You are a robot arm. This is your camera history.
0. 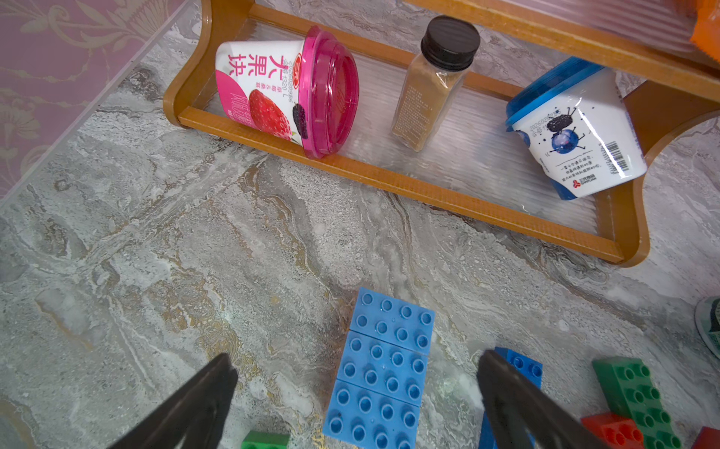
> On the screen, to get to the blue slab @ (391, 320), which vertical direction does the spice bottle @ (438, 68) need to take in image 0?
down
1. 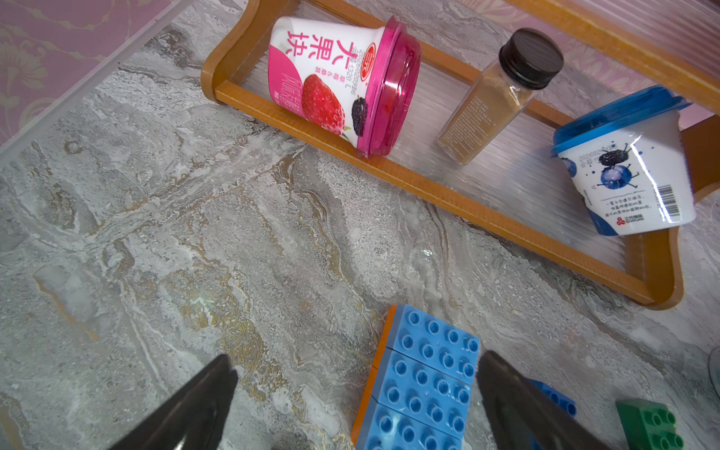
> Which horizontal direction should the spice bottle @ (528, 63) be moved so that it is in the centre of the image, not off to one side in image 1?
left
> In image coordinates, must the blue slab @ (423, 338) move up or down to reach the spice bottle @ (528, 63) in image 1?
up
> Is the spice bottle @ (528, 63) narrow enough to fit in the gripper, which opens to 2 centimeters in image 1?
no
